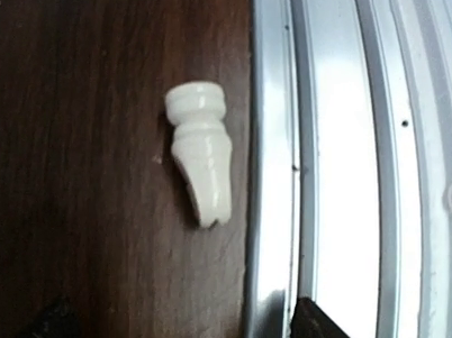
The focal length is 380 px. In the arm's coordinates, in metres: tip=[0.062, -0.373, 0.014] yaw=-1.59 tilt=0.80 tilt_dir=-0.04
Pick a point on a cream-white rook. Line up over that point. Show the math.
Cream-white rook: at (196, 108)
Going straight down, the gripper lands at: (183, 316)
Gap right in the image ~ 0.003 m
Gap up in the image ~ 0.059 m
Image right, in the arm's axes = (cos(yaw), sin(yaw)) = (cos(-1.59), sin(-1.59)) = (-0.019, -1.000)
Image up, in the arm's axes = (-sin(yaw), cos(yaw)) = (1.000, -0.019)
Move = gap right * image right + gap up * image up = 0.003 * (-0.019, -1.000) + 0.059 * (1.000, -0.019) = (0.059, -0.004) m
New position = tip + move = (0.062, -0.373) + (0.059, -0.004) = (0.121, -0.377) m
Length of the move = sqrt(0.059**2 + (-0.004)**2) = 0.059 m
Lined up already (within 0.02 m)? 0.059 >= 0.02, so no
